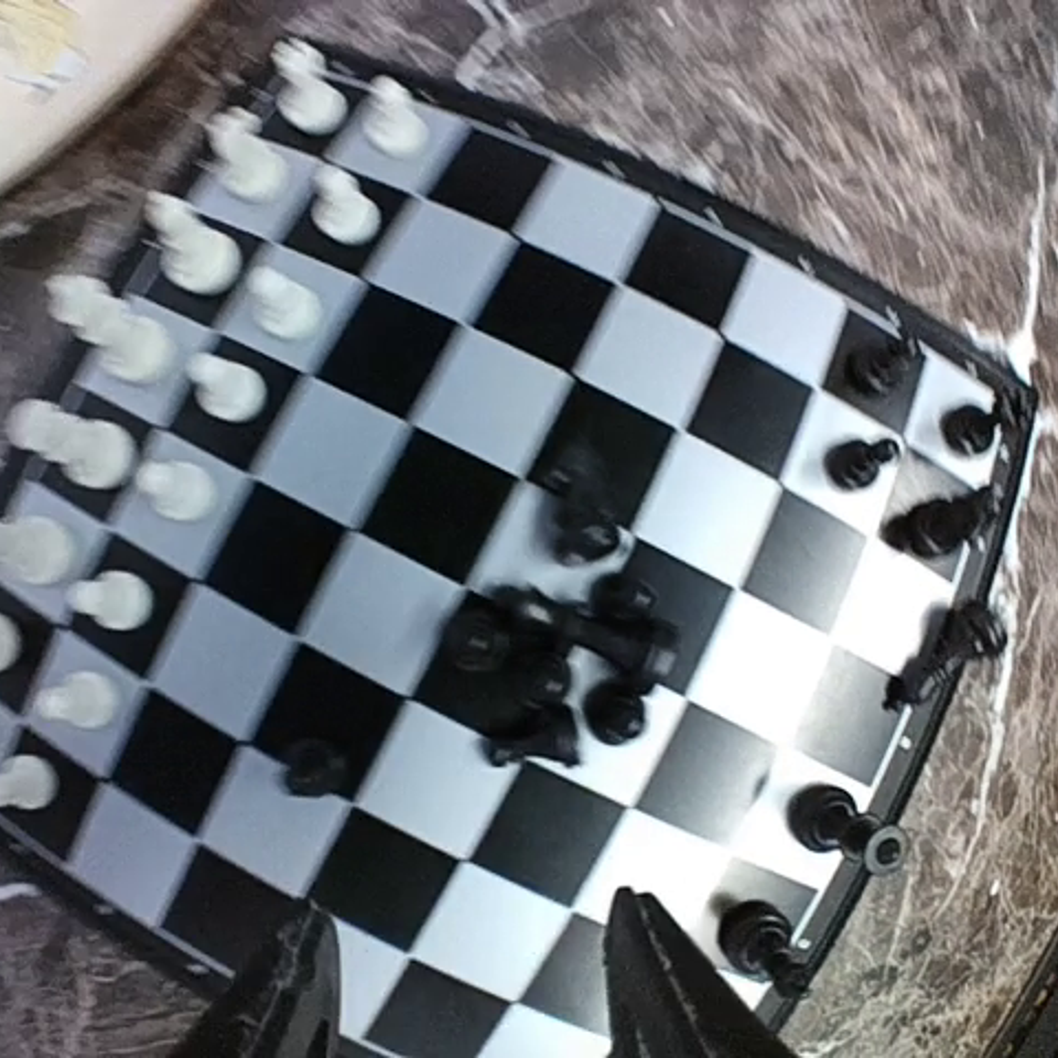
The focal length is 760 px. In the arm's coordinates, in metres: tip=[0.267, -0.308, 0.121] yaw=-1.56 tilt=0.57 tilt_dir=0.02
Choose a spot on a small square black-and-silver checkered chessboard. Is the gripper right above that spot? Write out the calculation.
Small square black-and-silver checkered chessboard: at (549, 296)
Where the gripper would land: (471, 801)
Gap right in the image: about 0.023 m
Gap up in the image: about 0.134 m
Image right, in the arm's axes = (cos(yaw), sin(yaw)) = (cos(-1.56), sin(-1.56)) = (0.011, -1.000)
Image up, in the arm's axes = (-sin(yaw), cos(yaw)) = (1.000, 0.011)
Move = gap right * image right + gap up * image up = 0.023 * (0.011, -1.000) + 0.134 * (1.000, 0.011) = (0.134, -0.022) m
Target = tip + move = (0.267, -0.308) + (0.134, -0.022) = (0.401, -0.330) m
Length of the move = sqrt(0.134^2 + (-0.022)^2) = 0.136 m
Lined up (within 0.02 m)? 0.136 >= 0.02, so no
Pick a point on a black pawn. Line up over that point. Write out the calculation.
Black pawn: at (854, 463)
Where the gripper would land: (471, 801)
Gap right in the image: about 0.105 m
Gap up in the image: about 0.085 m
Image right, in the arm's axes = (cos(yaw), sin(yaw)) = (cos(-1.56), sin(-1.56)) = (0.011, -1.000)
Image up, in the arm's axes = (-sin(yaw), cos(yaw)) = (1.000, 0.011)
Move = gap right * image right + gap up * image up = 0.105 * (0.011, -1.000) + 0.085 * (1.000, 0.011) = (0.086, -0.104) m
Target = tip + move = (0.267, -0.308) + (0.086, -0.104) = (0.353, -0.412) m
Length of the move = sqrt(0.086^2 + (-0.104)^2) = 0.135 m
Already lined up (within 0.02 m)? 0.135 >= 0.02, so no
